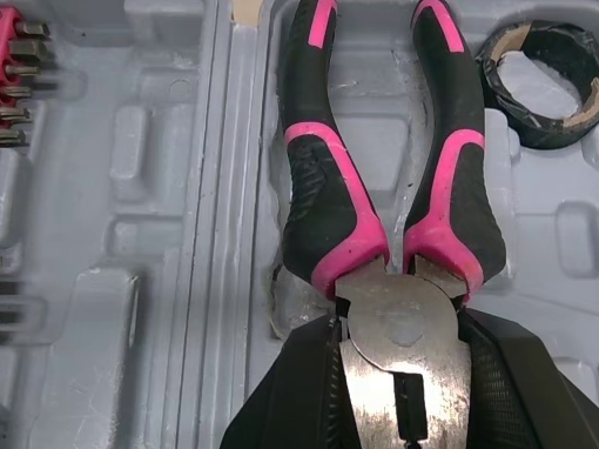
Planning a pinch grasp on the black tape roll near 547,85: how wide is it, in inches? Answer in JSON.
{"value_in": 1.7}

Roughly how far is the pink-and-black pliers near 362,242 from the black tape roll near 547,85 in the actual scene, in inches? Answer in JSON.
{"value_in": 4.2}

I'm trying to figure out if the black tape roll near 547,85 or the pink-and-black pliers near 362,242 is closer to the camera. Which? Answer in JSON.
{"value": "pink-and-black pliers"}

